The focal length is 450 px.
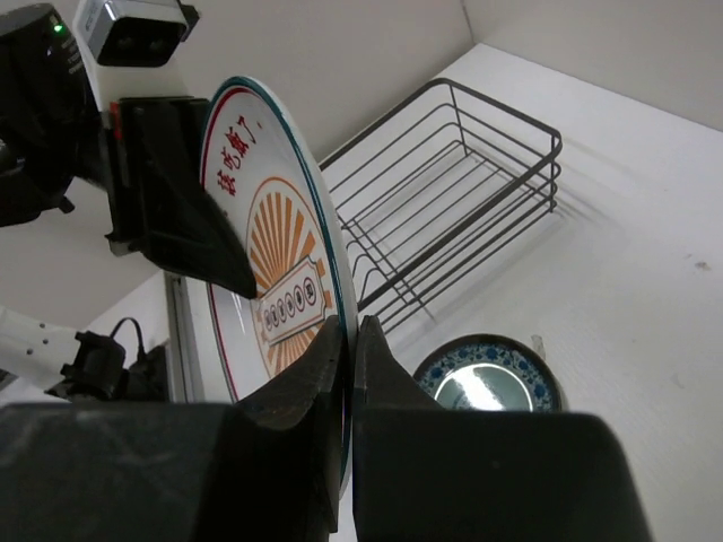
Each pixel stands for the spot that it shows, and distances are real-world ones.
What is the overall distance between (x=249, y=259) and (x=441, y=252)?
360 millimetres

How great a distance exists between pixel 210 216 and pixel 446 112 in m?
0.577

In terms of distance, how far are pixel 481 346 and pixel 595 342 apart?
10.7cm

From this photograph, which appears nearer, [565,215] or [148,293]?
[565,215]

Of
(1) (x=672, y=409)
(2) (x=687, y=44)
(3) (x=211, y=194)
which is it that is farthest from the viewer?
(2) (x=687, y=44)

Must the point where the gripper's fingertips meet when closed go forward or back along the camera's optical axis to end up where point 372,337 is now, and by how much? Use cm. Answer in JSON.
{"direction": "back", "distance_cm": 3.1}

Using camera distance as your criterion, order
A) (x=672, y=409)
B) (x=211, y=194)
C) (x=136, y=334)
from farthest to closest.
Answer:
1. (x=136, y=334)
2. (x=672, y=409)
3. (x=211, y=194)

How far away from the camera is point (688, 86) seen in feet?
1.586

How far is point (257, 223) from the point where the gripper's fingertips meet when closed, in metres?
0.099

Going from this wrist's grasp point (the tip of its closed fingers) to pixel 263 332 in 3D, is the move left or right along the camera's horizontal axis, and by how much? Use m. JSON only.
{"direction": "left", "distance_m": 0.050}

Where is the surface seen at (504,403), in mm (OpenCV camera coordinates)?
(126, 129, 420)

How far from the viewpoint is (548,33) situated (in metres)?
0.633

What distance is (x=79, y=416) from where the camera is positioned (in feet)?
0.108

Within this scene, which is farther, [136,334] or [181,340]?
[136,334]

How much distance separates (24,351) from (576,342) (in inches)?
23.64

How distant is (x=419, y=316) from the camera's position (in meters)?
0.526

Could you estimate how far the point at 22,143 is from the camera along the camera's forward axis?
0.978 feet

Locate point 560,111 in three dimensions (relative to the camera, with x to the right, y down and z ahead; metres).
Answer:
(0.265, -0.219, 0.615)

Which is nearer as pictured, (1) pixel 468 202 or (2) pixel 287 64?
(1) pixel 468 202

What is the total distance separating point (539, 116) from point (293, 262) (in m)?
0.555

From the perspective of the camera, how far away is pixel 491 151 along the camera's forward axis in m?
0.630

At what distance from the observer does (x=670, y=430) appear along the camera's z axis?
350 millimetres

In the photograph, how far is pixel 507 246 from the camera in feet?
1.725

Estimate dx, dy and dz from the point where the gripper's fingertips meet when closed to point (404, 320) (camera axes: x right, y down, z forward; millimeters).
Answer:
(46, 44, 383)

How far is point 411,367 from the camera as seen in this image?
1.609ft

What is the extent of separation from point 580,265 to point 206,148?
1.289 ft

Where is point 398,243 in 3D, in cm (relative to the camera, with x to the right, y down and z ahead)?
(3.7, -3.3, 61.1)
